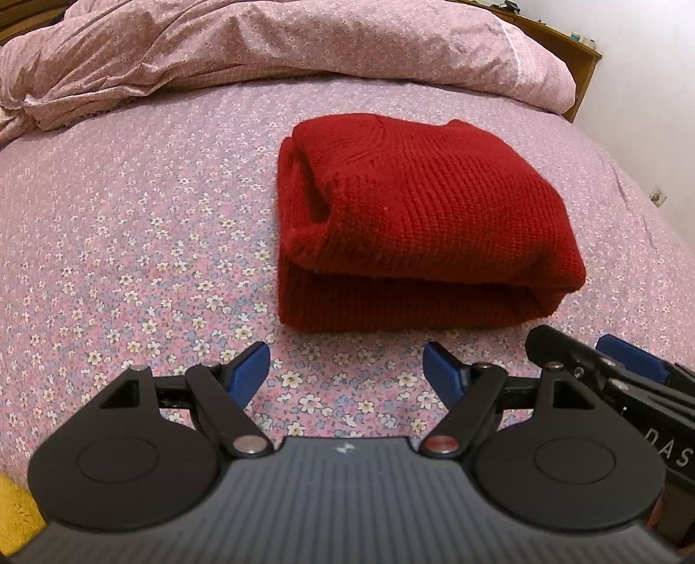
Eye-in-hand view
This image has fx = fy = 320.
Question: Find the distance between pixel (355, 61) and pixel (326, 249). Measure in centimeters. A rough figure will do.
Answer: 55 centimeters

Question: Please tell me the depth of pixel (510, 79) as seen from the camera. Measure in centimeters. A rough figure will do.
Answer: 61 centimeters

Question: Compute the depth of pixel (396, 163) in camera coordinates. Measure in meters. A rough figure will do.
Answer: 0.17 meters

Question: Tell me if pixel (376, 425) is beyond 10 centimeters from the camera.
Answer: yes

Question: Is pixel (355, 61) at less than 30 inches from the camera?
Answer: yes

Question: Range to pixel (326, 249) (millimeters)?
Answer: 149 millimeters

